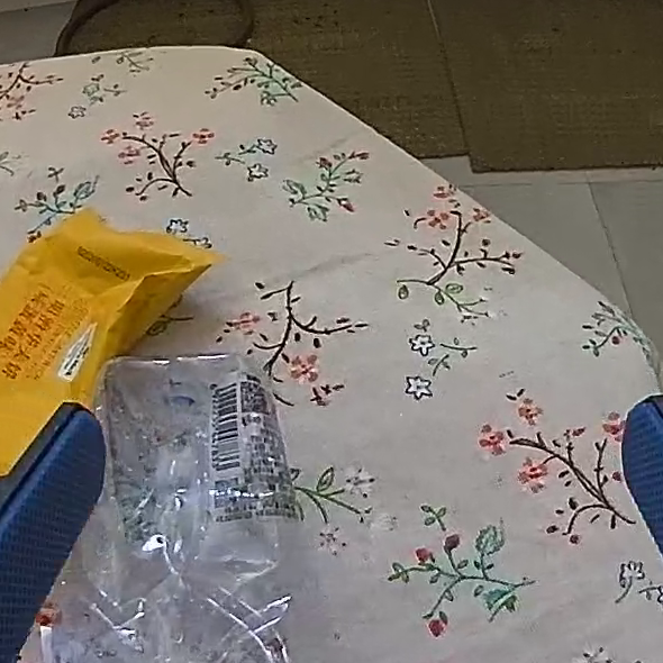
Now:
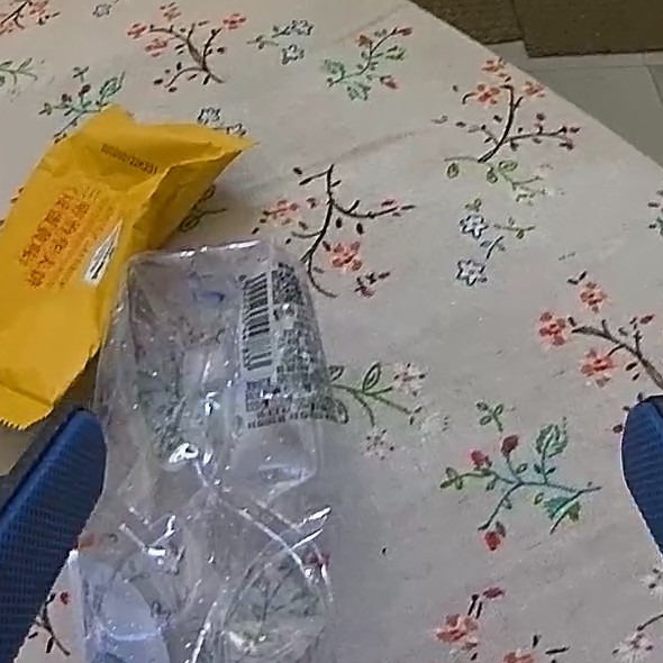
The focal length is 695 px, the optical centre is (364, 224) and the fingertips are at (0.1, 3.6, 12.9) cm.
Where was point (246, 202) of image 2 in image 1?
[211, 313]
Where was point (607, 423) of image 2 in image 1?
[541, 523]
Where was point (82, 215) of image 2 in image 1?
[57, 313]
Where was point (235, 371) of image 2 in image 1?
[204, 471]
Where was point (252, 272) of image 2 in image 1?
[222, 381]
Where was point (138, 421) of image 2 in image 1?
[110, 510]
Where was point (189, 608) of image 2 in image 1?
out of view
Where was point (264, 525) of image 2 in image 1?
[229, 611]
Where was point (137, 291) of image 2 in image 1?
[114, 392]
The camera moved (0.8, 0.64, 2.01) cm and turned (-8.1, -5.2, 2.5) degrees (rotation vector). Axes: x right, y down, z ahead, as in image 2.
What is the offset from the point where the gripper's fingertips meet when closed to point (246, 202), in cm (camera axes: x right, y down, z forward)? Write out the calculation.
Match in image 1: (211, 313)
Lens distortion: too large to triangulate
Depth by eye ≈ 24.5 cm
Right of the camera = (x - centre x) × depth / focal length = (246 - 364) × 24.5 / 695 = -4.2 cm
Down from the camera = (y - centre y) × depth / focal length = (202 - 224) × 24.5 / 695 = -0.8 cm
Offset = (right, down, depth) - fingertips = (-4.2, -0.8, 24.5) - (0.1, 3.6, 12.9) = (-4.3, -4.4, 11.6) cm
If I closed now, would that point be between the fingertips? no
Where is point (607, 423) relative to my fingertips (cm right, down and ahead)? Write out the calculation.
Match in image 1: (541, 523)
Lens distortion: too large to triangulate
Depth by eye ≈ 18.7 cm
Right of the camera ≈ 7.1 cm
Down from the camera ≈ 5.8 cm
Offset = (right, down, depth) - fingertips = (7.1, 5.8, 18.7) - (0.1, 3.6, 12.9) = (7.0, 2.2, 5.8) cm
If I closed now, would that point be between the fingertips? no
